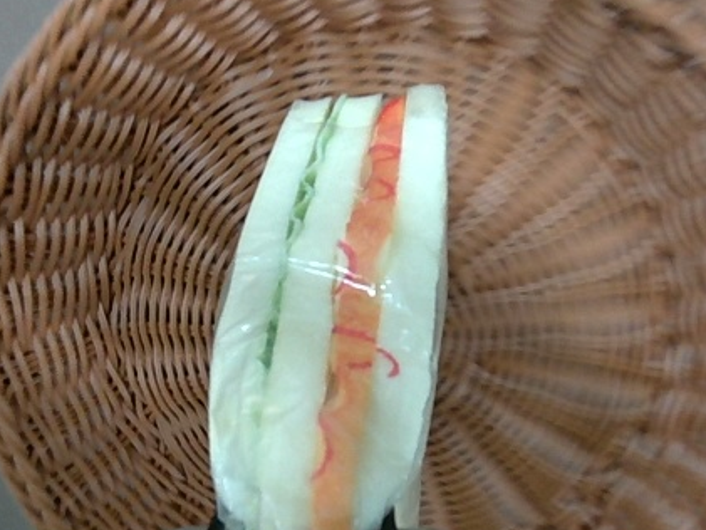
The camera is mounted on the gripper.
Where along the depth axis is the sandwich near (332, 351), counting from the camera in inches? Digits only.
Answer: 5.8
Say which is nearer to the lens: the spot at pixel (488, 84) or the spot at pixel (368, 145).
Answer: spot at pixel (368, 145)
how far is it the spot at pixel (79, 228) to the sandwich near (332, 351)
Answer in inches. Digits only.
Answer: 5.7
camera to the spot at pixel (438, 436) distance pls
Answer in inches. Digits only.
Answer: 10.2
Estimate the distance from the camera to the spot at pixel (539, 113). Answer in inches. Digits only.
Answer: 9.1
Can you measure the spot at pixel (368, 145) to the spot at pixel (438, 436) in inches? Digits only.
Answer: 5.2
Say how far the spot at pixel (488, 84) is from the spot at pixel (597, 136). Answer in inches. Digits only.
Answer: 1.7
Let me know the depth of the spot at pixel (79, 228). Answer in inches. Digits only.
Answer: 9.8
